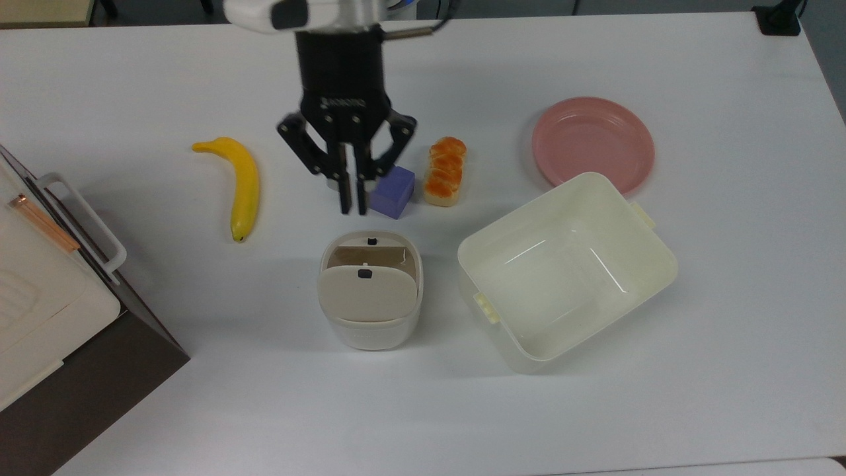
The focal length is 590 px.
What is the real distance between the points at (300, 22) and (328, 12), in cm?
2.4
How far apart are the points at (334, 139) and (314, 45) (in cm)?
9.1
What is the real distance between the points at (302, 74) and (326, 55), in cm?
3.6
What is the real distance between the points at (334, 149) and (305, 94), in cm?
5.5
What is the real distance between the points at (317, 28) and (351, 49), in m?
0.033
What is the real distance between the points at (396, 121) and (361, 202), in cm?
8.9
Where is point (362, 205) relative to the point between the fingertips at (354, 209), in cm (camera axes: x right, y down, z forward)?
1.0, -0.3, -1.6
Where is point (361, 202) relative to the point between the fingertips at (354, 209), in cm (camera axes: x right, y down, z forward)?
0.8, -0.6, -1.7
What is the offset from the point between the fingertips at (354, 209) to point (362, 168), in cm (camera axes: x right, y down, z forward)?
1.2, -3.7, -3.7
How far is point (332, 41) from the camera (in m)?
0.480
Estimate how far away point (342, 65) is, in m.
0.489
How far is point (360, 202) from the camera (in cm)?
58.0
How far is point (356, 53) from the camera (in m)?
0.489
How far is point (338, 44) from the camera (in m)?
0.481
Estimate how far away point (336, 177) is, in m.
0.568
